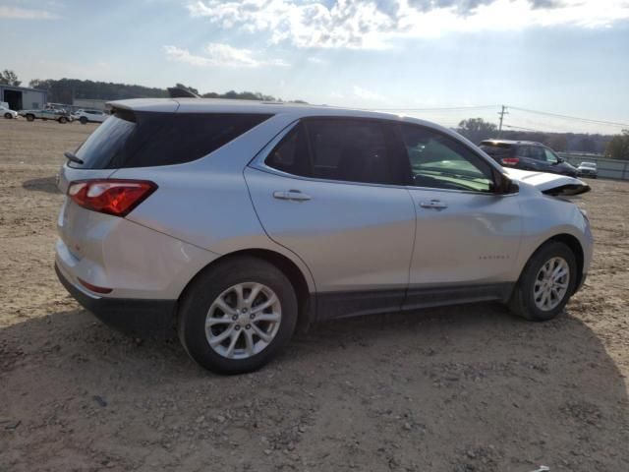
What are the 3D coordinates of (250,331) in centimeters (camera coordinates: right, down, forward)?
(-42, 62, 355)

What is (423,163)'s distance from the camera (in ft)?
13.8

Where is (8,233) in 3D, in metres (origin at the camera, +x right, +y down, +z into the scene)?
(-3.72, -0.03, 6.67)

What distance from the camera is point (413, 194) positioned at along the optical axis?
4051 mm

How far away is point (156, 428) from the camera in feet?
9.77

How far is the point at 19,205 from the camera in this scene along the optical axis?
853cm

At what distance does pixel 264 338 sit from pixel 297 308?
305 mm

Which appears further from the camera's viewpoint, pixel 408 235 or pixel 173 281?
pixel 408 235

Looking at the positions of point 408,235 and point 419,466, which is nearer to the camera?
point 419,466

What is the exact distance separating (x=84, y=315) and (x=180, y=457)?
2030 mm

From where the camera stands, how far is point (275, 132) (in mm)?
3629

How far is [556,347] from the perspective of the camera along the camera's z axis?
14.5ft

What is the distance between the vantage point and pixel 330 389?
351 centimetres

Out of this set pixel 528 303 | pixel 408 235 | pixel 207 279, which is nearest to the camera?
pixel 207 279

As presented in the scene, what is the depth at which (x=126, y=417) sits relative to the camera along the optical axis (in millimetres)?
3059

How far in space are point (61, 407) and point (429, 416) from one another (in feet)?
6.99

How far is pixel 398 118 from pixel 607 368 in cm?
244

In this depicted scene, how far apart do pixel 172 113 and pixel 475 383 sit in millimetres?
2660

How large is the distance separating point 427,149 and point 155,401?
2652 millimetres

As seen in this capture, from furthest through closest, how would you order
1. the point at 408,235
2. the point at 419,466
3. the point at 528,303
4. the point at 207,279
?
the point at 528,303
the point at 408,235
the point at 207,279
the point at 419,466

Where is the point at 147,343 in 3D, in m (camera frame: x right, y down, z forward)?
(-1.20, 0.77, 3.95)

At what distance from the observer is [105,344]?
12.8ft

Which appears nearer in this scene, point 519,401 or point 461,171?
point 519,401
